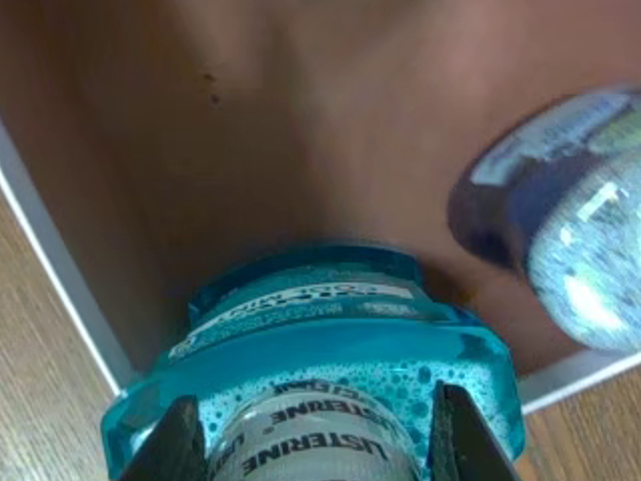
**What's the depth to the spot at (639, 441)?**
27.1cm

**The spot at (413, 53) is how far from the spot at (47, 189)?**
13.9cm

**What's the camera's distance to the spot at (369, 11)?**
23.0cm

